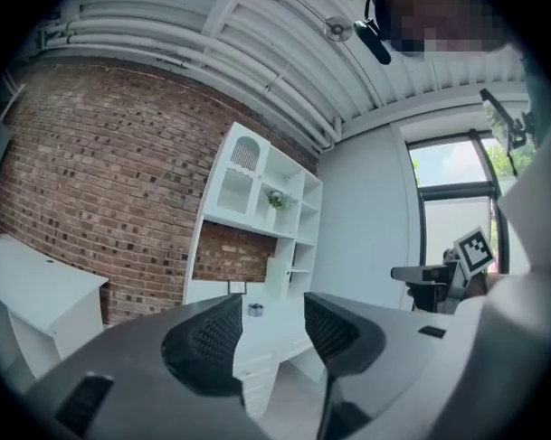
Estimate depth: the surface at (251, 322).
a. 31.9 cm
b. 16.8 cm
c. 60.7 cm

c

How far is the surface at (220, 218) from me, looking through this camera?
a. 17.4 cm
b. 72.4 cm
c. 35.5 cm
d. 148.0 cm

b

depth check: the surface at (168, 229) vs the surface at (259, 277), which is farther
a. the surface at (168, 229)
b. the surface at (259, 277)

b

